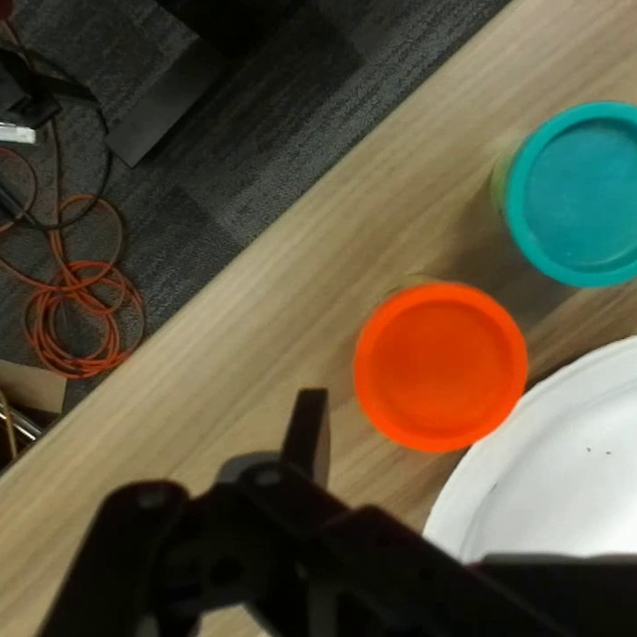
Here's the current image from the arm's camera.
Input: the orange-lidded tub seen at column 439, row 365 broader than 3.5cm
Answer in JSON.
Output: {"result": true}
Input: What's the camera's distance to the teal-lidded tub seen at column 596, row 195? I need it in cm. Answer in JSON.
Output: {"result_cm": 18.4}
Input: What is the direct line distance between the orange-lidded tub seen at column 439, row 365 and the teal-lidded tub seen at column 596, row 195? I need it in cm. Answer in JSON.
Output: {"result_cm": 6.6}
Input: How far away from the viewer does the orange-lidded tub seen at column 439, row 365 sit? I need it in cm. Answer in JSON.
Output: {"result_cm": 19.3}
